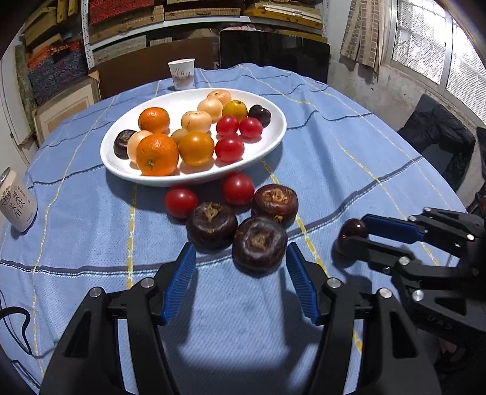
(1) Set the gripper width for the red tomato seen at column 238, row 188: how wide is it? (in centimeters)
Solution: About 2.8 cm
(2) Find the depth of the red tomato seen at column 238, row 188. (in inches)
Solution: About 6.4 in
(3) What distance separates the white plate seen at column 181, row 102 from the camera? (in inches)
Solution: About 11.8 in
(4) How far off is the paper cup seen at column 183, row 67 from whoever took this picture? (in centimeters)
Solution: About 37.1 cm
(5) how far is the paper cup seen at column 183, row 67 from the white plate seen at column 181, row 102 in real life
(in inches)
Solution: About 6.8 in
